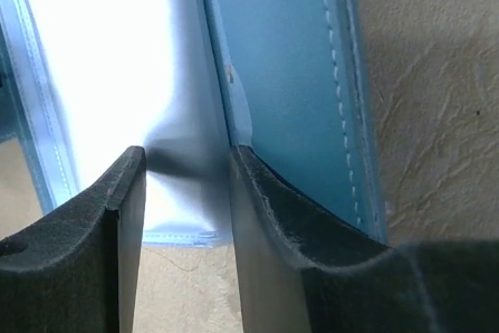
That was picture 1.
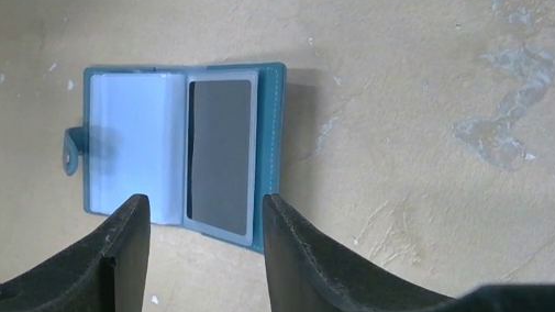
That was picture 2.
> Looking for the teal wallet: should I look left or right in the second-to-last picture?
left
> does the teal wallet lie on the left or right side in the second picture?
left
